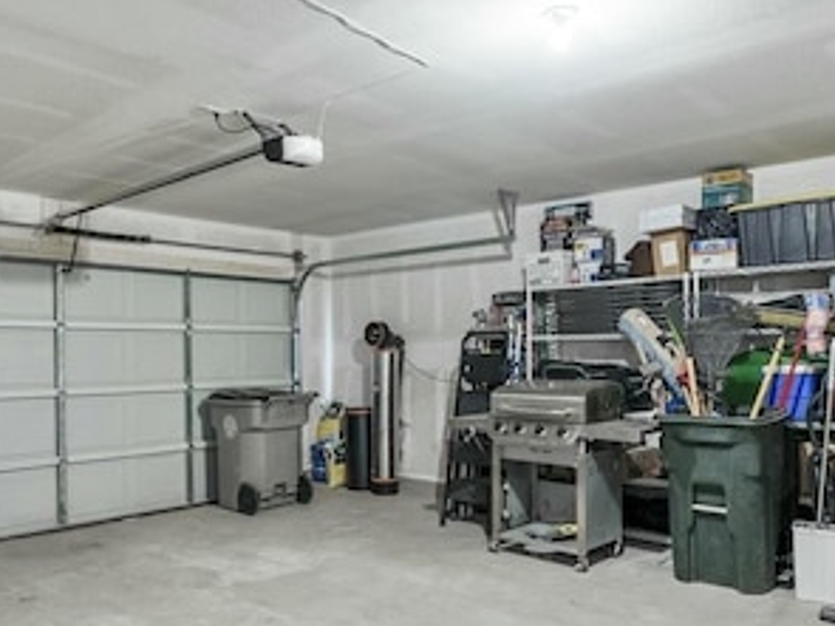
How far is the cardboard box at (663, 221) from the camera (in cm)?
517.4
